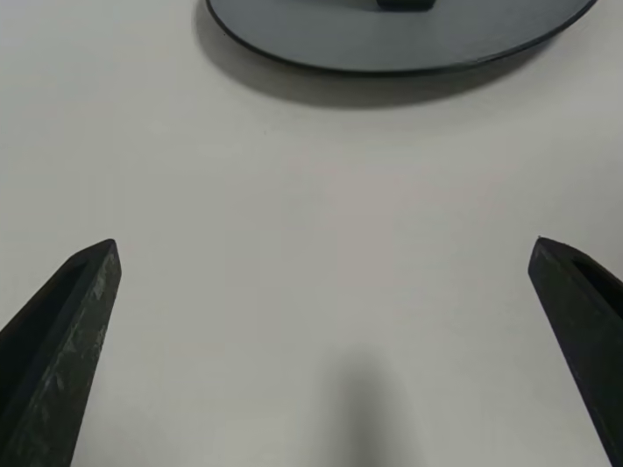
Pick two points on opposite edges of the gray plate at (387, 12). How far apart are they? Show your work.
Actual span ≈ 18.9 cm
Opposite edges: (210, 12), (585, 12)
Span in pixels = 585 − 210 = 375 px
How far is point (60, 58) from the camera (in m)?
0.349
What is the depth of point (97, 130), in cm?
30.4
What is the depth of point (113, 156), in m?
0.291
